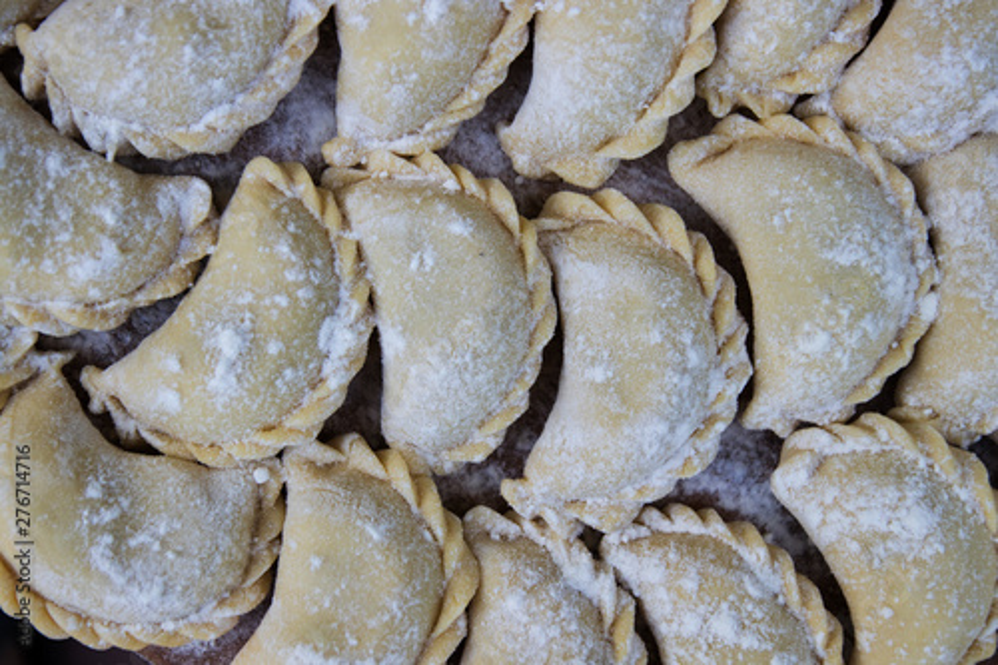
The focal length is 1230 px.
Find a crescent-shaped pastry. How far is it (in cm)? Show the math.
Pixel: (629, 362)
Edges: (609, 530), (653, 206)
Size in pixels = √((653 − 609)² + (530 − 206)²) = 327 px
Real size ≈ 7.9 cm
Depth = focal length × real size / size in pixels = 1230 × 7.9 / 327 = 29.7 cm
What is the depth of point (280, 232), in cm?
27.6
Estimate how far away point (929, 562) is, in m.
0.307
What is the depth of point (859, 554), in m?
0.309
